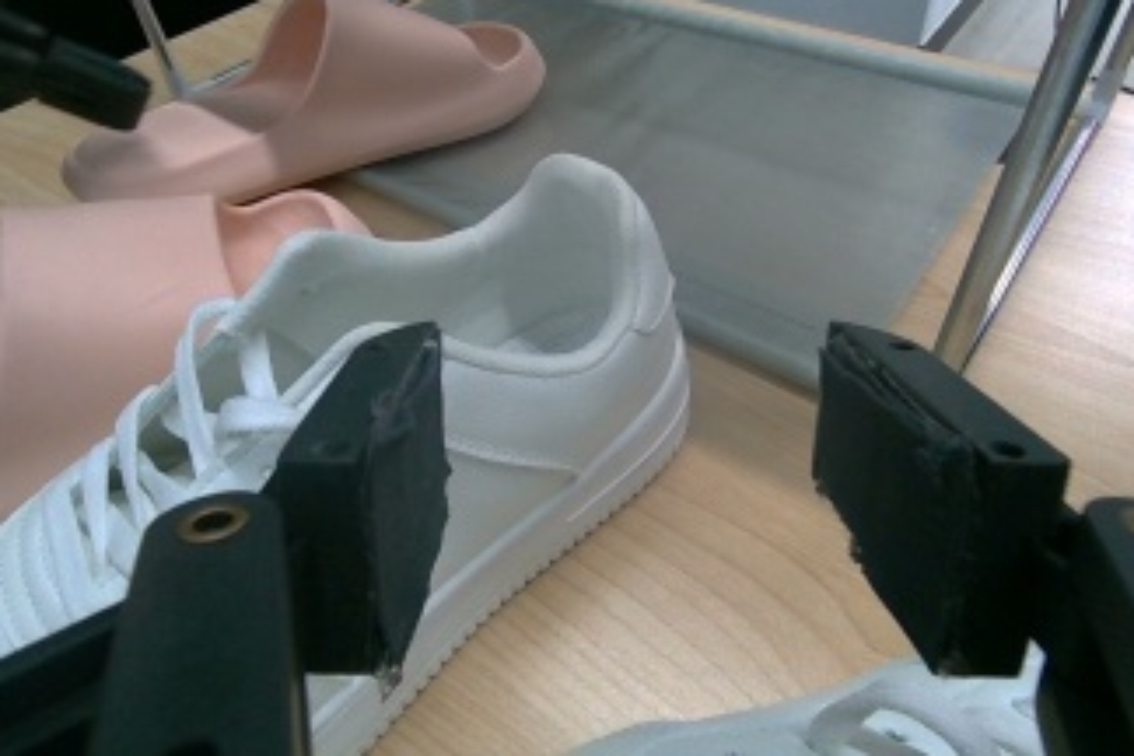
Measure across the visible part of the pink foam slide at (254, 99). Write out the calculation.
Actual span ≈ 23.9 cm
Edge pixels: (71, 152), (508, 27)
Span in pixels = √((508 − 71)² + (152 − 27)²) = 455 px
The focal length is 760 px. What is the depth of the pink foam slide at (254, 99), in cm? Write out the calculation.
Depth = focal length × actual span ÷ span in pixels = 760 × 23.9 ÷ 455 = 39.9 cm
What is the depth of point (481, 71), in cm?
42.6
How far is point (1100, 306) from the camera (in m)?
0.308
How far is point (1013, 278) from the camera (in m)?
0.323
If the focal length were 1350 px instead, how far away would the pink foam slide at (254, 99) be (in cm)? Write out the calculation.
Depth = focal length × actual span ÷ span in pixels = 1350 × 23.9 ÷ 455 = 70.9 cm
